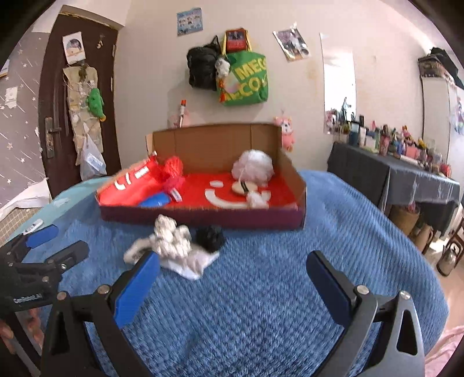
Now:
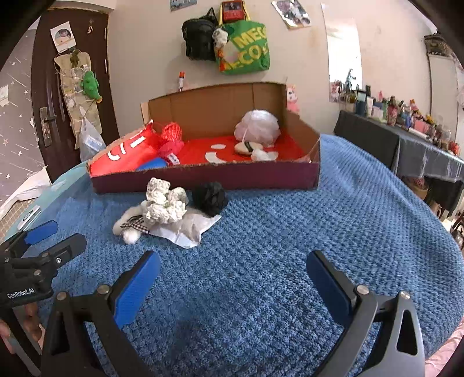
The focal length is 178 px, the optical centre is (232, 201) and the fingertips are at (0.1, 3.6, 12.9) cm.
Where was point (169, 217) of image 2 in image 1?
[177, 254]
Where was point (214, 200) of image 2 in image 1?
[214, 240]
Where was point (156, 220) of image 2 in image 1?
[166, 255]
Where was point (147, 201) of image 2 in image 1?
[155, 236]
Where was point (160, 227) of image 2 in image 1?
[168, 260]
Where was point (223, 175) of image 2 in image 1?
[222, 217]
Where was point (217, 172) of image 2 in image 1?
[217, 216]
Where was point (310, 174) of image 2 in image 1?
[297, 218]
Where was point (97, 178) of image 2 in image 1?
[106, 207]
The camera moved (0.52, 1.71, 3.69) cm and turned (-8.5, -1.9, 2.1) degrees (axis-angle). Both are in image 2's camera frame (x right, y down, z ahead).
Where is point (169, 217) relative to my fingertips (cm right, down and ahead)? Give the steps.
In image 1: (177, 254)
Lens distortion: small
Without the rotation = (177, 254) rotated by (8.5, 1.9, -2.1) degrees = (186, 228)
Parallax in x = 186 - 169 = 17 px
Pixels from centre = 186 - 232 = -46 px
Depth = (focal length × move right - pixels from centre × move ahead) / parallax = (178 × 0.52 - (-46) × 3.69) / 17 = (92.56 - (-169.74)) / 17 = 262.3 / 17 = 15.4 cm
Right of the camera ≈ -5.7 cm
Down from the camera ≈ 1.5 cm
Offset = (right, down, depth) - fingertips = (-5.7, 1.5, 15.4) - (0.1, 3.6, 12.9) = (-5.8, -2.1, 2.5) cm
Would closing now pinch that exact spot? no
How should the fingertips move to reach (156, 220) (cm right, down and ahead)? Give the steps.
In image 1: (166, 255)
Lens distortion: small
Without the rotation = (166, 255) rotated by (8.5, 1.9, -2.1) degrees = (176, 229)
Parallax in x = 176 - 156 = 20 px
Pixels from centre = 176 - 232 = -56 px
Depth = (focal length × move right - pixels from centre × move ahead) / parallax = (178 × 0.52 - (-56) × 3.69) / 20 = (92.56 - (-206.64)) / 20 = 299.2 / 20 = 15.0 cm
Right of the camera ≈ -6.8 cm
Down from the camera ≈ 1.8 cm
Offset = (right, down, depth) - fingertips = (-6.8, 1.8, 15.0) - (0.1, 3.6, 12.9) = (-6.9, -1.8, 2.1) cm
Would closing now pinch that exact spot? no
